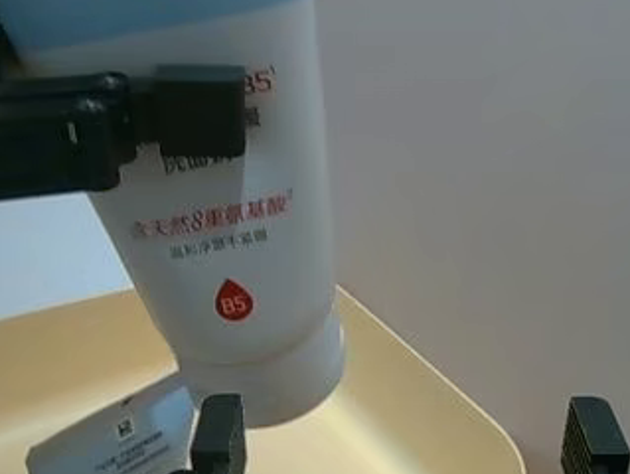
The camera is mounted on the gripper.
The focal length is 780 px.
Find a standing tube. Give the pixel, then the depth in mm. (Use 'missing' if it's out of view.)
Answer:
[218, 168], 174 mm
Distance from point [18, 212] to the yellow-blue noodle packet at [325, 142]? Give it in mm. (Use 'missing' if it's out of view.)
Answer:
missing
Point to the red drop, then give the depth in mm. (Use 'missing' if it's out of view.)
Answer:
[234, 303], 196 mm
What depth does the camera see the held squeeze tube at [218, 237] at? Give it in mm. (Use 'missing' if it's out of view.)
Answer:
184 mm.
